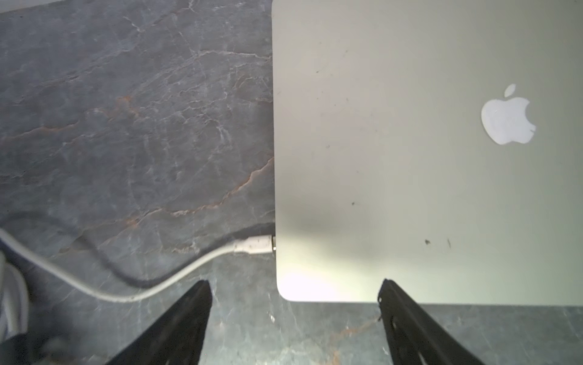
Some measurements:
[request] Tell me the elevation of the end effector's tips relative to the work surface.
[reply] 2.0 inches
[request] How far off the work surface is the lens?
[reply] 5.9 inches
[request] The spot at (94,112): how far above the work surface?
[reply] 0.0 inches
